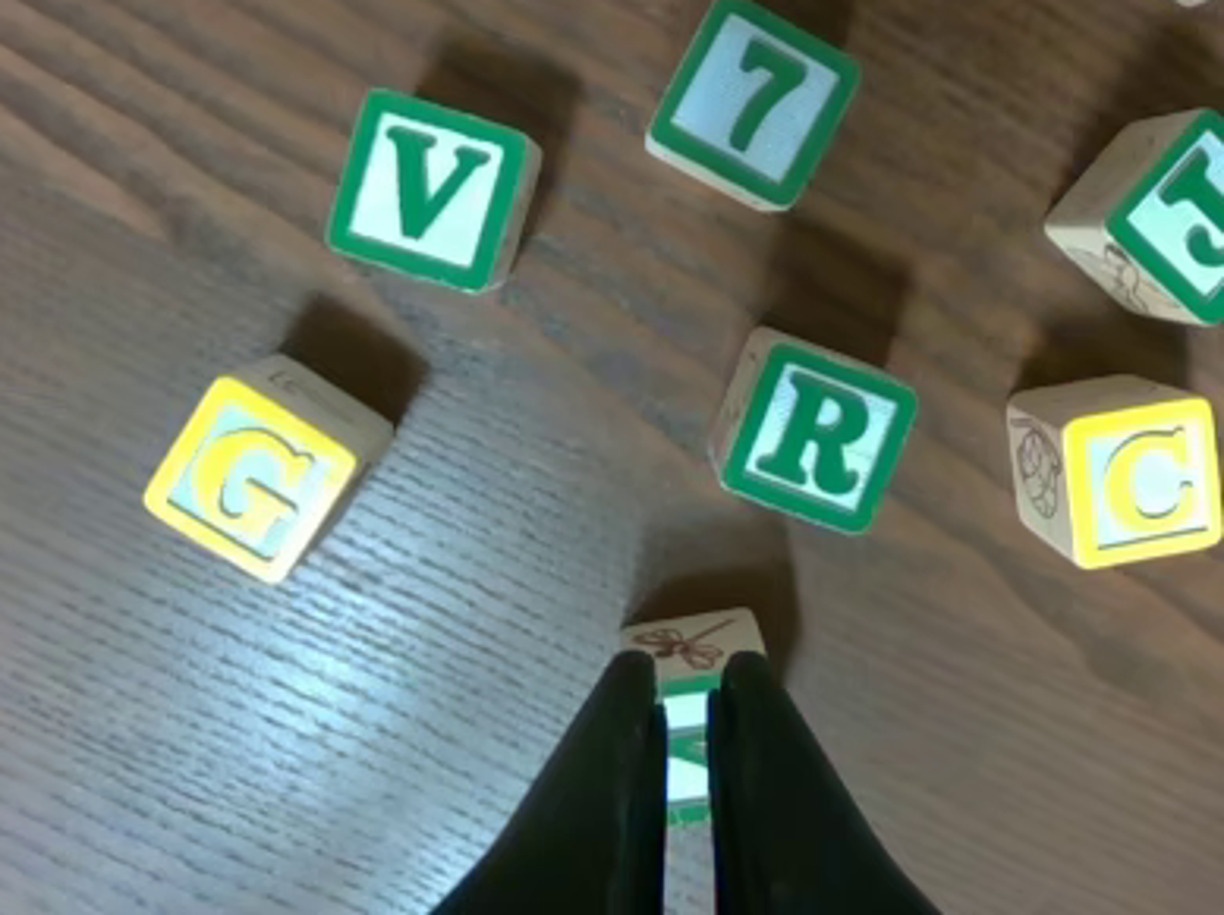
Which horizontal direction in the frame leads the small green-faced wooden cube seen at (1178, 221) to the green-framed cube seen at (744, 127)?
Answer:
left
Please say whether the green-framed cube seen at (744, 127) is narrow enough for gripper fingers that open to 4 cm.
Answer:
yes
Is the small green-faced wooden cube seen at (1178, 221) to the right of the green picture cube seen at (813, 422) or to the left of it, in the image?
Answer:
right
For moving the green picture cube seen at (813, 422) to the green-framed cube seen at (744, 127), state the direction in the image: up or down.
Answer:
up
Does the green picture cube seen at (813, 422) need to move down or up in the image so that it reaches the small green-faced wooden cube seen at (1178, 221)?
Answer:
up
